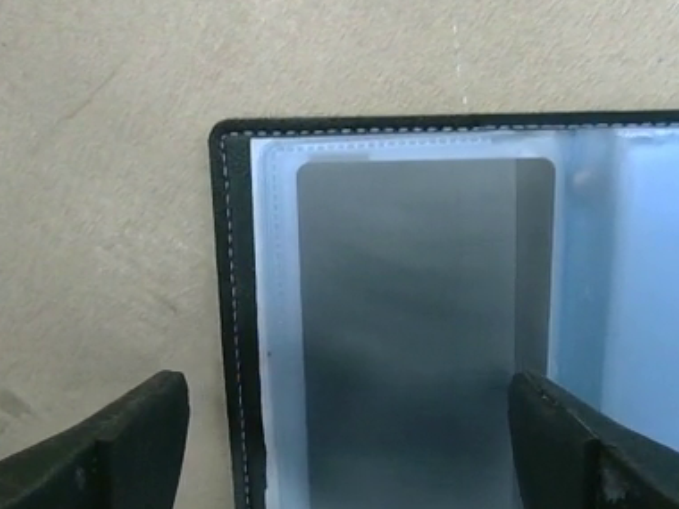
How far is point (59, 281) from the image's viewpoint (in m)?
0.171

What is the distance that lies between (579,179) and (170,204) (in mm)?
91

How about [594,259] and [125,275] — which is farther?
[125,275]

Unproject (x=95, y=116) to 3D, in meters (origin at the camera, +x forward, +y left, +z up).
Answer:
(0.164, 0.056, 0.031)

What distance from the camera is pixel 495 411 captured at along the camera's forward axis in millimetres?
156

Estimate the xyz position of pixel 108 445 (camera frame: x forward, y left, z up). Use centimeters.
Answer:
(10.2, 3.4, -2.8)

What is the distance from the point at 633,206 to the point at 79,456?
116 mm

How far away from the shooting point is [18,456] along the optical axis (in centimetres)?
9.7

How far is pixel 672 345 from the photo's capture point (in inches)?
5.86

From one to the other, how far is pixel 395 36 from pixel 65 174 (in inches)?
3.23

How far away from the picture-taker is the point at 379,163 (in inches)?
5.89

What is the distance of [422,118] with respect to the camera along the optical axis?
15.5 cm

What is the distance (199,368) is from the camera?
0.560 feet

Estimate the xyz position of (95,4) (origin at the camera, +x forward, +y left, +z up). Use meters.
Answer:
(0.160, 0.054, 0.055)

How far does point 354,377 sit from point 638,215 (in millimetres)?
70

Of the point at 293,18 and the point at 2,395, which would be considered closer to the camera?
the point at 293,18

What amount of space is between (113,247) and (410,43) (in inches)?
3.25

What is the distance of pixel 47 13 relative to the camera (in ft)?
0.528

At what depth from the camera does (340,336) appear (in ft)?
0.514

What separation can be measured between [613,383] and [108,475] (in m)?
0.107
